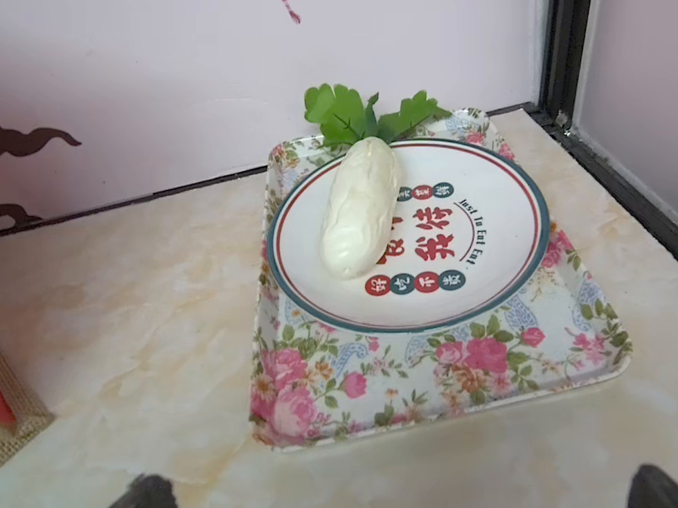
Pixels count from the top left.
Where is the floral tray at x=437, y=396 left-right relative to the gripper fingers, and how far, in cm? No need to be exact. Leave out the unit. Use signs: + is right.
2

